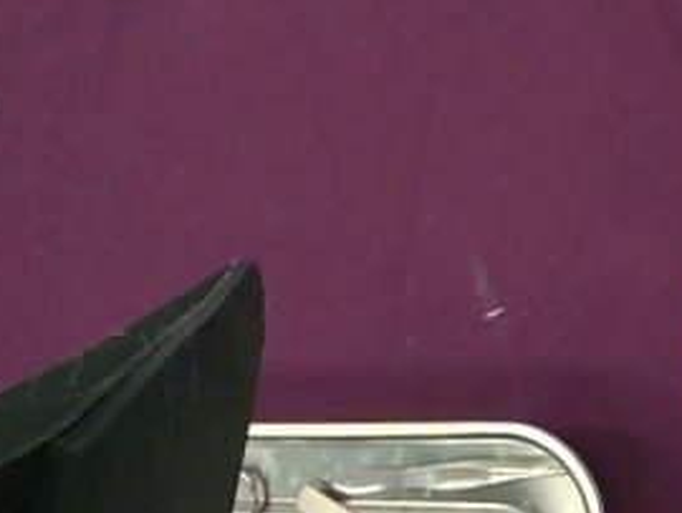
| pixel (261, 31) range from camera | 0.408 meters |
| far object pixel (610, 8) vs pixel (183, 284) | Pixel (183, 284) |
| distance pixel (610, 8) to pixel (261, 31) | 0.145 meters |
| camera-to-pixel (281, 468) distance | 0.385 meters |
| pixel (647, 440) camera distance | 0.322 meters |
